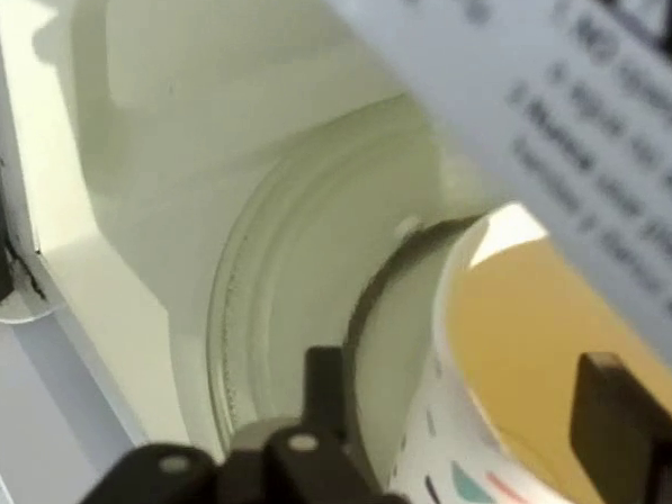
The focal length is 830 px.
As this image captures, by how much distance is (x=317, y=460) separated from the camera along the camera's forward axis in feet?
0.383

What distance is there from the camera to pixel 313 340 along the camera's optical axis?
29.4 centimetres

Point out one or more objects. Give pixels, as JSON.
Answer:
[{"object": "cup", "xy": [516, 387]}, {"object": "glass turntable", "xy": [290, 278]}]

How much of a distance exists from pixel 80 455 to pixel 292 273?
104mm

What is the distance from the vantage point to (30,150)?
0.842 ft

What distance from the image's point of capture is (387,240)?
0.327m

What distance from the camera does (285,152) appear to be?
1.106ft

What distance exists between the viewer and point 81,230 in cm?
29.8

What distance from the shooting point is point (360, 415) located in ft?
0.922

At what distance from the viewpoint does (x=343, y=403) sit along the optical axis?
139 mm

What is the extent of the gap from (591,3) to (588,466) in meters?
0.111

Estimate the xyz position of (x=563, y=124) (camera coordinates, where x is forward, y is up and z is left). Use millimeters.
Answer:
(76, 11, -20)

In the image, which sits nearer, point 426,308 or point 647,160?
point 647,160

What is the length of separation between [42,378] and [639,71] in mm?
290

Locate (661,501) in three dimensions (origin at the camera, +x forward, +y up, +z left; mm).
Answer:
(130, -39, -51)

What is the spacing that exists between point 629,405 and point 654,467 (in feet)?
0.044

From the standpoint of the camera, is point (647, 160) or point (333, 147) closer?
point (647, 160)

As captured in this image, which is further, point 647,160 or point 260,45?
point 260,45
